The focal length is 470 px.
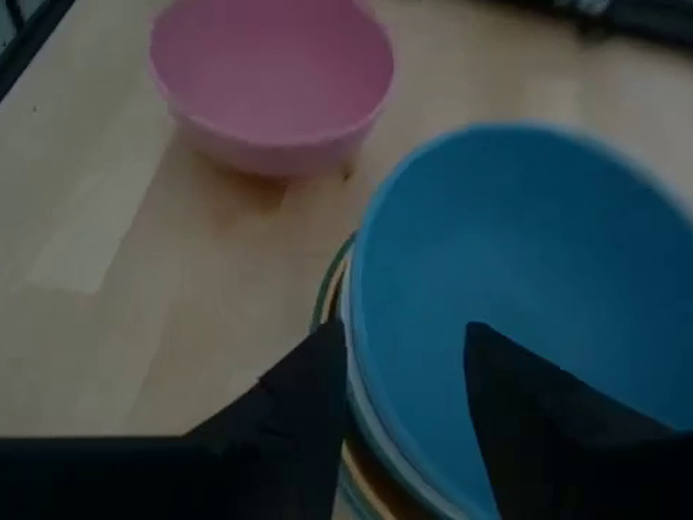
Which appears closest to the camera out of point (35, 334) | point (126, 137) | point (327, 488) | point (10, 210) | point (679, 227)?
point (327, 488)

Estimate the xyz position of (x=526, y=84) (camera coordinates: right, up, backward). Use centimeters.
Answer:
(15.7, 15.3, -40.5)

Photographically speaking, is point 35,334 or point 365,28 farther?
point 365,28

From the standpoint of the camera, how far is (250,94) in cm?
33.7

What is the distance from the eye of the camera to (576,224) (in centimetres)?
19.6

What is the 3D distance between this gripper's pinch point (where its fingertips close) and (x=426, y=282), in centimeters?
8.8

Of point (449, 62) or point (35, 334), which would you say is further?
point (449, 62)

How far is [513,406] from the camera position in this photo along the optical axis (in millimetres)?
74

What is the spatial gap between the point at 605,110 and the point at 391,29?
0.200 meters

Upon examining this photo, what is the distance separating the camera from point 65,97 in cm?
33.8

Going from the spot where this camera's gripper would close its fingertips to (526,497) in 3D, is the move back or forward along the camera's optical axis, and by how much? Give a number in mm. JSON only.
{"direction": "back", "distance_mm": 37}

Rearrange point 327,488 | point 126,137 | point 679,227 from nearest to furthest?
point 327,488
point 679,227
point 126,137

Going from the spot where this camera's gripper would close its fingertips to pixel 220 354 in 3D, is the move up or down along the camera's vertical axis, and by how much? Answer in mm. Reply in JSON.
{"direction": "down", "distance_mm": 35}

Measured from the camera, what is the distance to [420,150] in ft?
0.548

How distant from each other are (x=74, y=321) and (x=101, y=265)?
0.037m

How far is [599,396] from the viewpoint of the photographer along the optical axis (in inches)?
2.59

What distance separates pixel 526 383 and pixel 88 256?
0.931ft

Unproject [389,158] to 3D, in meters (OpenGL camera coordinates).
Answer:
(0.032, 0.075, -0.348)

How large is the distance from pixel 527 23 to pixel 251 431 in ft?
1.613

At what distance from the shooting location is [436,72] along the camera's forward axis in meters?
0.396

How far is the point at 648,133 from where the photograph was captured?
0.397 metres

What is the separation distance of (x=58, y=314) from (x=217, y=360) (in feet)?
0.309

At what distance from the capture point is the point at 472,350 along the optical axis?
0.093 meters

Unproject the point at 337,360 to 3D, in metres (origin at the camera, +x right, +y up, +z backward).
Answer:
(-0.002, -0.018, -0.086)

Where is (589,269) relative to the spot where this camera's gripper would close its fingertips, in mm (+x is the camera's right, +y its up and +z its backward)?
(91, 15, -89)

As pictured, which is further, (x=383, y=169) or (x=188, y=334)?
(x=383, y=169)

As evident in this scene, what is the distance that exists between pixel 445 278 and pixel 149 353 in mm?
172
